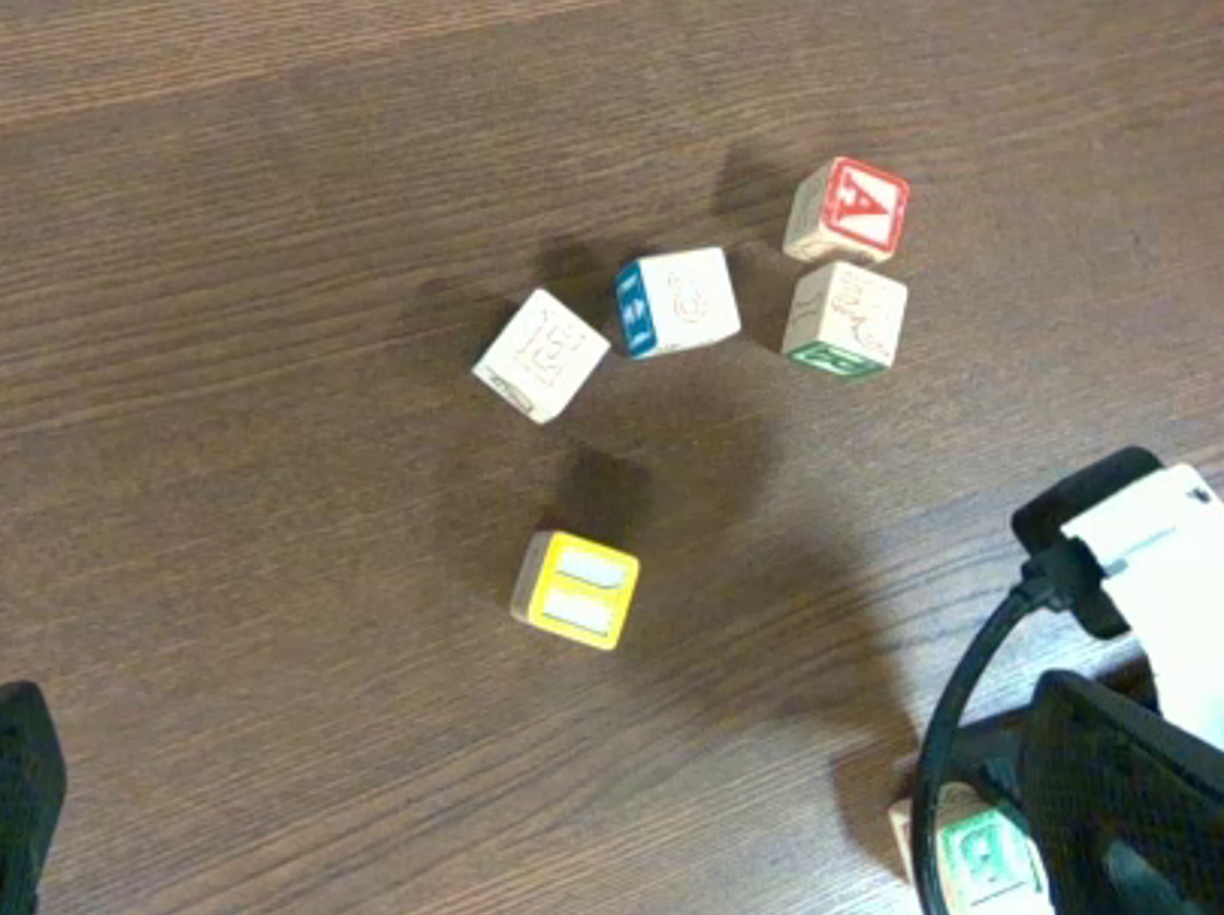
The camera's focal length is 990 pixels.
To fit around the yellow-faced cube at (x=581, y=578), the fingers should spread 3.4cm.
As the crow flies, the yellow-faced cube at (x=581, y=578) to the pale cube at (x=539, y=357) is 7.1cm.
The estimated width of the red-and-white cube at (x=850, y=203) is 3.9cm.
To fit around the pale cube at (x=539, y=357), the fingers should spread 2.9cm.
